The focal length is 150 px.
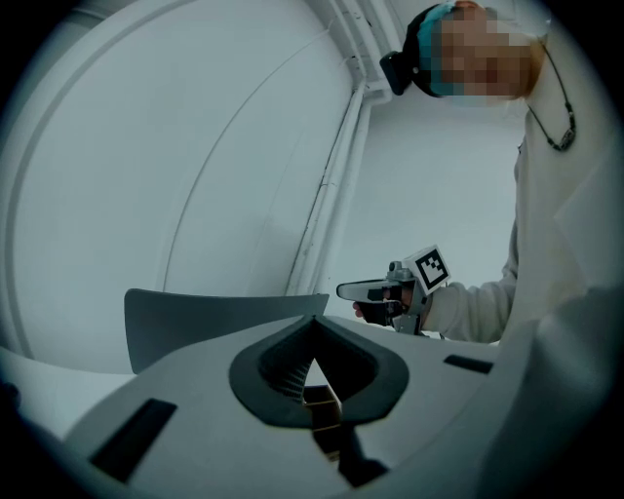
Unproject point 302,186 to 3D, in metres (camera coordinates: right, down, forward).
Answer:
(-0.049, -0.288, 0.662)

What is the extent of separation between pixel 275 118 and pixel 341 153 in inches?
17.37

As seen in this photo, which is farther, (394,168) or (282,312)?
(394,168)

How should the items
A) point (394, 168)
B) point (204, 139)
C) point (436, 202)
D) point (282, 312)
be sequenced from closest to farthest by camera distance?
1. point (204, 139)
2. point (282, 312)
3. point (436, 202)
4. point (394, 168)

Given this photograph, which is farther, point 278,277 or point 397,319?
point 278,277

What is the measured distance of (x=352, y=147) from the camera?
0.981 meters

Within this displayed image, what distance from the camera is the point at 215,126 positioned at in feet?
1.000

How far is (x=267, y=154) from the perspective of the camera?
47.6cm

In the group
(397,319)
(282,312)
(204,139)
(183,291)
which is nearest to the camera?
(397,319)

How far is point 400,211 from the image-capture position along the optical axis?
910 mm

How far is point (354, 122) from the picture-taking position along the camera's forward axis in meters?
0.849

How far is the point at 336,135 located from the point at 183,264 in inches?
40.69

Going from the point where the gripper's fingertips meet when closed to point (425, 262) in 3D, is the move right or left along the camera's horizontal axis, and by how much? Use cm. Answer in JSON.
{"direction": "right", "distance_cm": 17.1}

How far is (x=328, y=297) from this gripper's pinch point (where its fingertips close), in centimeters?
71.3

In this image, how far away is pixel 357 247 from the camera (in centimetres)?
97.6

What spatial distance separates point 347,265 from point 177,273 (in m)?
0.894

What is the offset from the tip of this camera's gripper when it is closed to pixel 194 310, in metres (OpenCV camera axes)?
(-0.277, 0.090, 0.156)

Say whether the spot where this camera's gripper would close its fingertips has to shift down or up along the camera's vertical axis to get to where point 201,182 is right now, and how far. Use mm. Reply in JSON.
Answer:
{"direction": "up", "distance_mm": 232}

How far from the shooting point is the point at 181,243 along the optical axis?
321 millimetres

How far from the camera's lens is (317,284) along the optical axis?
82.9cm

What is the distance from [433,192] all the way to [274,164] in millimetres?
1047

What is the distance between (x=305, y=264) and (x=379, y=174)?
91.2 cm

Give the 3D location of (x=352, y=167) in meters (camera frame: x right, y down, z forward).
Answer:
(0.276, -0.566, 0.941)

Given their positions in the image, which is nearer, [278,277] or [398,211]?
[278,277]

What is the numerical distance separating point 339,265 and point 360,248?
0.602ft

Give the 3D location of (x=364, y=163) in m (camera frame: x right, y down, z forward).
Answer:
(0.424, -0.702, 1.090)

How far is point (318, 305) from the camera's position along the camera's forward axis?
719mm
